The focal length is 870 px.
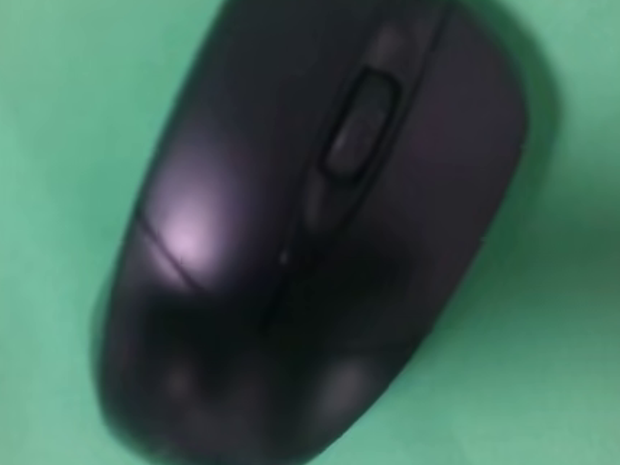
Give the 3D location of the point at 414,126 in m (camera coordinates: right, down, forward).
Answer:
(0.017, -0.018, 0.147)

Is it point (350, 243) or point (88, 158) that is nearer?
point (350, 243)

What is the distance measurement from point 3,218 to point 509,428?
119 mm

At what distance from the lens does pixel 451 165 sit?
5.93 inches

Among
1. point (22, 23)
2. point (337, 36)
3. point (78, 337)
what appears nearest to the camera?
point (337, 36)

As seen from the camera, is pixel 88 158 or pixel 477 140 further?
pixel 88 158

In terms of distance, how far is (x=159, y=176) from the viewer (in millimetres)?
148

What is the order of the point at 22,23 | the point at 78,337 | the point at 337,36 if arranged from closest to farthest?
the point at 337,36
the point at 22,23
the point at 78,337

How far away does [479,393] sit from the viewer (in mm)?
193

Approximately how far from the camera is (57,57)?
0.168 metres

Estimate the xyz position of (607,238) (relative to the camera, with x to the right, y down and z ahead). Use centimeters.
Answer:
(5.9, 0.1, 17.9)

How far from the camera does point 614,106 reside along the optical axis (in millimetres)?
169

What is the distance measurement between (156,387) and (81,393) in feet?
0.160

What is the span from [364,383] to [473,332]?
0.039 m

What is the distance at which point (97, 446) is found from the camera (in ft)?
0.664

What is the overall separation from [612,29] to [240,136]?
0.072 meters

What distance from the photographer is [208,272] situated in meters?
0.148

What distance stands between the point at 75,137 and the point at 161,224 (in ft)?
0.127

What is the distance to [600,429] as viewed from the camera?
0.195 metres

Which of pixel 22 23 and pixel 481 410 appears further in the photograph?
pixel 481 410

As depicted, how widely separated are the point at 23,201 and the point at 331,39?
7.7 cm

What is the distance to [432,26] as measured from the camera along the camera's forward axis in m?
0.147

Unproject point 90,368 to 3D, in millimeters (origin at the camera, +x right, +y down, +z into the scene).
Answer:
(-50, 31, 194)
